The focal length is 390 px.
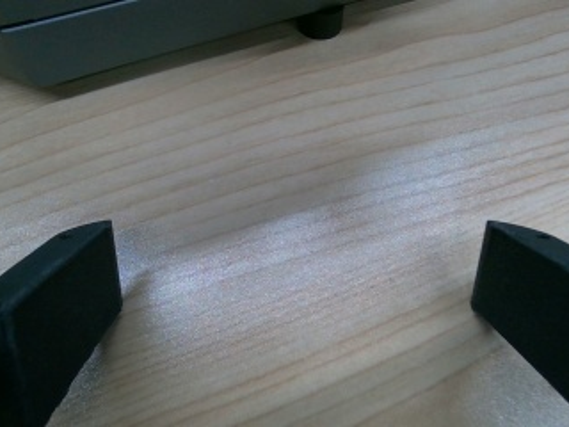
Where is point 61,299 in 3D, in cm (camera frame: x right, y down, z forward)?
(-3.5, 1.3, 5.8)

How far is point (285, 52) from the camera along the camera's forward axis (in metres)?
0.120

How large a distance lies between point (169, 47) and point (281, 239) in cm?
6.6

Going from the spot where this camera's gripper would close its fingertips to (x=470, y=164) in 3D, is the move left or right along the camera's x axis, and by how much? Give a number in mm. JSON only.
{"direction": "right", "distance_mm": 46}

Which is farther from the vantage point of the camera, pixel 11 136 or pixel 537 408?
pixel 11 136

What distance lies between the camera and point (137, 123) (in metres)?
0.103

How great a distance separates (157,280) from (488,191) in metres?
0.082

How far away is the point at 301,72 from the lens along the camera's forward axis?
0.116 metres

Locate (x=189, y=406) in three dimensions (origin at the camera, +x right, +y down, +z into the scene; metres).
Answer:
(-0.018, 0.036, 0.070)

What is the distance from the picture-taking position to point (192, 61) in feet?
0.380

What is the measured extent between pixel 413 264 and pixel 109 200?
2.85 inches

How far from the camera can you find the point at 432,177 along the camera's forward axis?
0.327 feet

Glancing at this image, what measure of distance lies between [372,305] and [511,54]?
0.097m

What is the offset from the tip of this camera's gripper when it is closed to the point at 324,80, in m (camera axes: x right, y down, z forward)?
(0.010, -0.047, 0.001)

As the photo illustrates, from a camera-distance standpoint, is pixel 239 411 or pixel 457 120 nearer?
pixel 239 411

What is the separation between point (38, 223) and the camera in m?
0.087

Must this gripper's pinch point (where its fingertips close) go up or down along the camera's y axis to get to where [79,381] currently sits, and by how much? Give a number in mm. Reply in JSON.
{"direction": "down", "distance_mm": 23}

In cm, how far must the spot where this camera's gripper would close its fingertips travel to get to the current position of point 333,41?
6.4

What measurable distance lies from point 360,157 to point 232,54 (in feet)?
0.173

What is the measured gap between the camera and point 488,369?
77 mm

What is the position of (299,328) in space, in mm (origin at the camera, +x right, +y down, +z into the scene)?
(3, 23, 79)

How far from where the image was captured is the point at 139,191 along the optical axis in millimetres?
93

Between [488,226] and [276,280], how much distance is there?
1.68 inches

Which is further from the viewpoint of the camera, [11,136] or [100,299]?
[11,136]

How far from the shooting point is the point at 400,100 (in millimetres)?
112
